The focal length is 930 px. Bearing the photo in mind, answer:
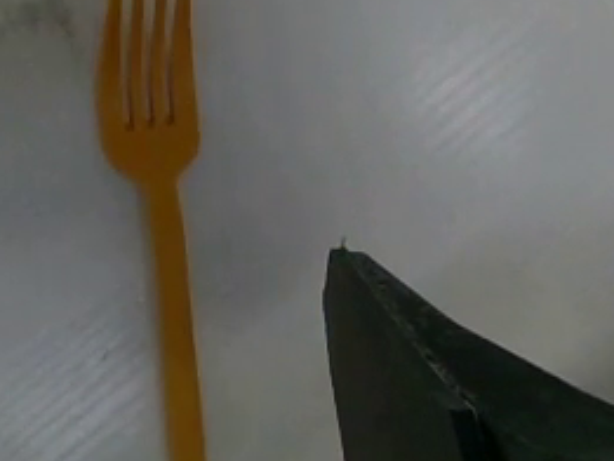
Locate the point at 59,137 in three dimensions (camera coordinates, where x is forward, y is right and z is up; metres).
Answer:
(0.197, -0.054, 0.020)

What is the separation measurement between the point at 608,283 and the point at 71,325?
6.09 inches

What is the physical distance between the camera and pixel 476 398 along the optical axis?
3.43 inches

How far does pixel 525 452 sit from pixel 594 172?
20.7cm

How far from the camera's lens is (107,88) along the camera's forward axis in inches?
7.74

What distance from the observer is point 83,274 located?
0.686ft

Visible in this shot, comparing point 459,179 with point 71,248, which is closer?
point 71,248

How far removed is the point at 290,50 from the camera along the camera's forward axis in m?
0.215

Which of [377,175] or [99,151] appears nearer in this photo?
[99,151]

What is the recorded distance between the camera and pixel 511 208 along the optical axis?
0.839 feet

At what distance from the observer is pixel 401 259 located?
246 mm

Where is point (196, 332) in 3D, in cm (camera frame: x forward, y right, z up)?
(22.6, -2.7, -2.5)

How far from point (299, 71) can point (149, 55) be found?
37 mm

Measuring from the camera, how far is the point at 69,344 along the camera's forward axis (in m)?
0.213

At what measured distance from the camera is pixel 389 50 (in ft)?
0.743

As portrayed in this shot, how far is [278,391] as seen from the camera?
24.1cm

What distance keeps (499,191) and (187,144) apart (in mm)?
89

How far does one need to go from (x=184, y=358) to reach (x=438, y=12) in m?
0.104

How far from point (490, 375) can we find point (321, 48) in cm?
13.7

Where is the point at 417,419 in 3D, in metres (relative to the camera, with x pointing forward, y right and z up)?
(0.091, 0.010, -0.018)
